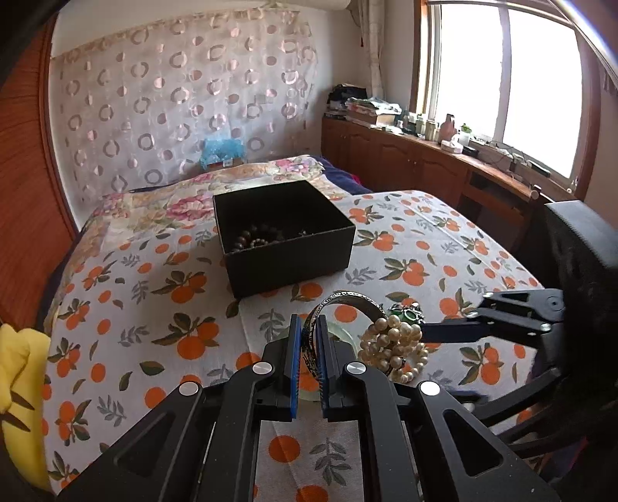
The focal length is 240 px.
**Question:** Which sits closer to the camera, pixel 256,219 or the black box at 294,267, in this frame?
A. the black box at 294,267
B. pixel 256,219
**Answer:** A

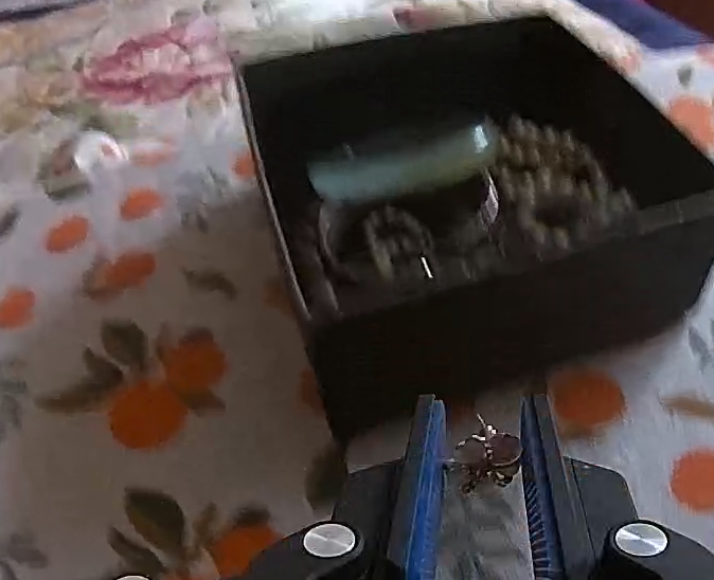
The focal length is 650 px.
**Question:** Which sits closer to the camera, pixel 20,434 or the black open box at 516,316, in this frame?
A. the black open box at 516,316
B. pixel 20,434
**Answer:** A

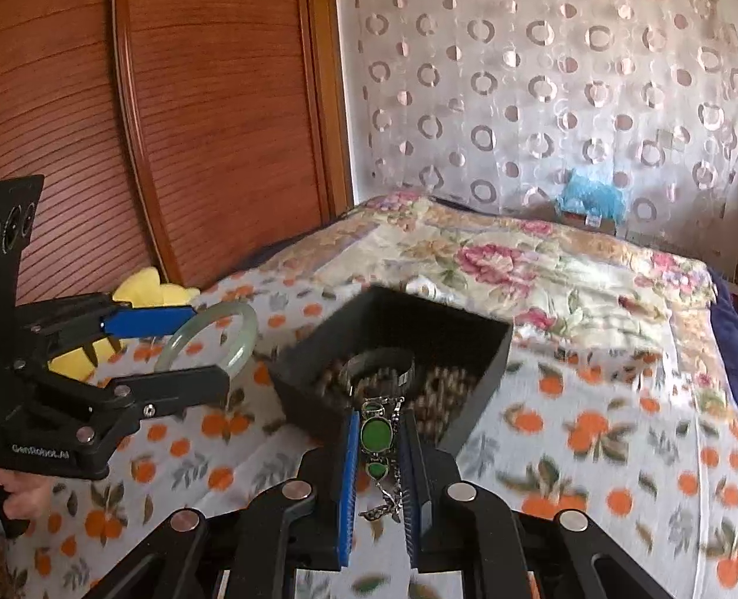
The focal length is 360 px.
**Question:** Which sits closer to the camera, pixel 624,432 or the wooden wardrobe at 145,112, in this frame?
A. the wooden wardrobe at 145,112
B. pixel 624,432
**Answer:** B

